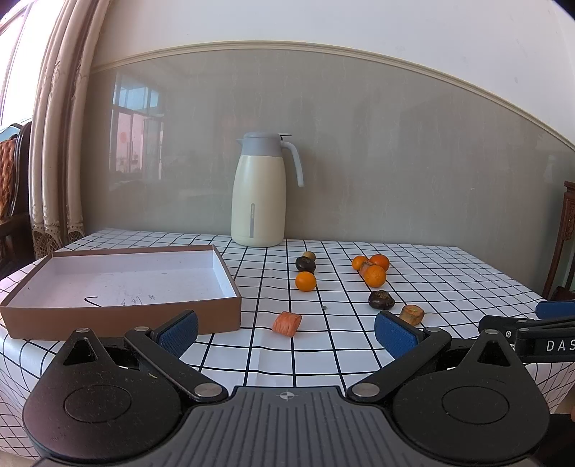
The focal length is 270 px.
Distance of the box at 119,317 from the lens?
a. 253 mm
b. 117 mm
c. 25 mm
d. 55 mm
Answer:
a
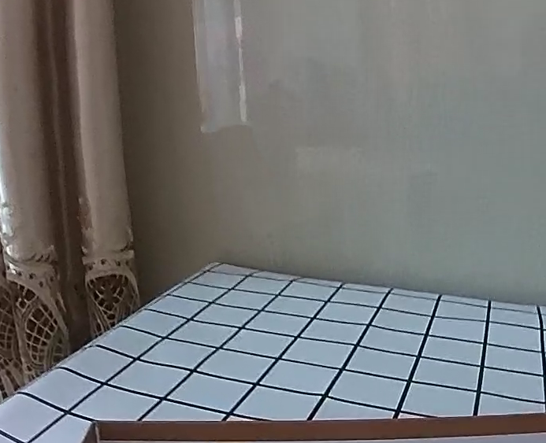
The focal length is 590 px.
Distance of the point at 191,136 from the lens?
a. 369 mm
b. 635 mm
Answer:
b
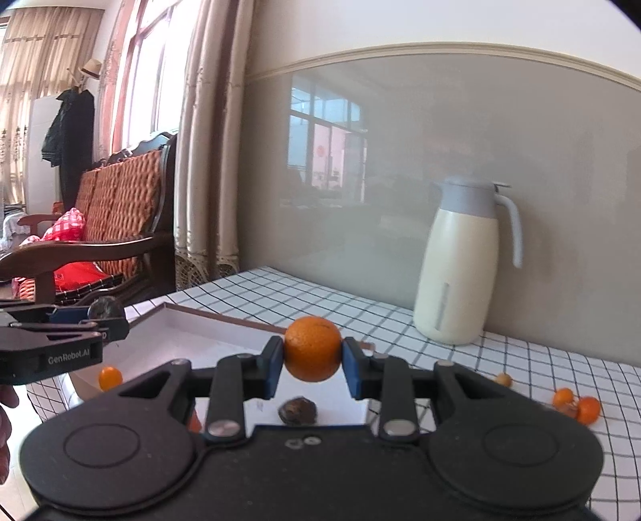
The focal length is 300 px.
Distance of the cream thermos jug at 461,272 from the lens?
a. 1756 mm
b. 3560 mm
c. 427 mm
d. 866 mm
Answer:
c
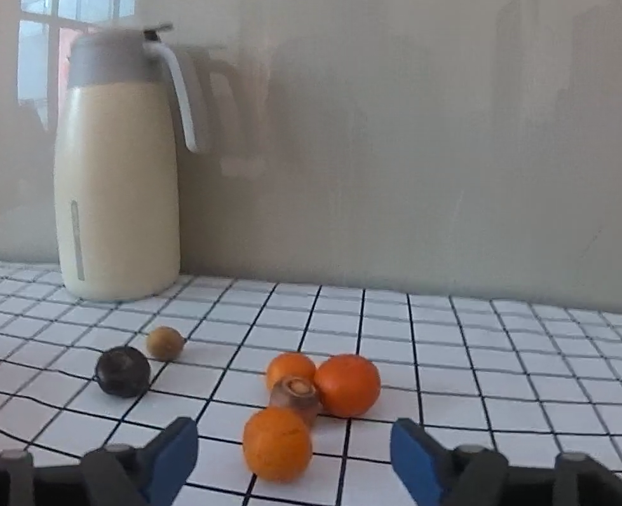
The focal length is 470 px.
Distance of the small tan fruit at 165,342 from the lens?
a. 499 mm
b. 342 mm
Answer:
b
